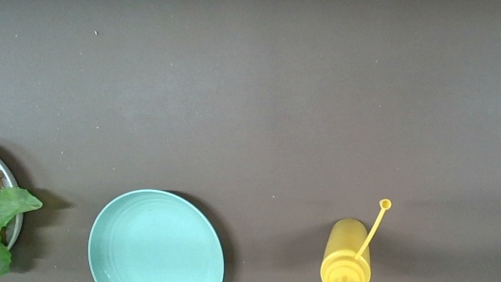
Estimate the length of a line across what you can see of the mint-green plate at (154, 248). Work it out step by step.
Actual span ~ 19.6 cm
Edges: (89, 248), (223, 266)
Apparent span = sqrt((223 - 89)**2 + (266 - 248)**2) = 135 px
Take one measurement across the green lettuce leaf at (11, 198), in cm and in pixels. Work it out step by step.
Actual span ~ 3.9 cm
Edges: (5, 188), (19, 213)
Apparent span = sqrt((19 - 5)**2 + (213 - 188)**2) = 29 px
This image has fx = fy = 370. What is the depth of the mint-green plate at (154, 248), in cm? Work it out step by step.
Depth = focal length * actual span / apparent span = 370 * 19.6 / 135 = 53.7 cm
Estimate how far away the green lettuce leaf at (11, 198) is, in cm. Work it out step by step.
Depth = focal length * actual span / apparent span = 370 * 3.9 / 29 = 49.8 cm
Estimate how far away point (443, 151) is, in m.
0.453
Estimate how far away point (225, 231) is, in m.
0.508
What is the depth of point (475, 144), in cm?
44.7
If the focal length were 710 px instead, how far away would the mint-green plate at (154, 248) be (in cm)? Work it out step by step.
Depth = focal length * actual span / apparent span = 710 * 19.6 / 135 = 103.1 cm
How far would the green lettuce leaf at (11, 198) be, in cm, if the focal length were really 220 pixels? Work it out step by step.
Depth = focal length * actual span / apparent span = 220 * 3.9 / 29 = 29.6 cm
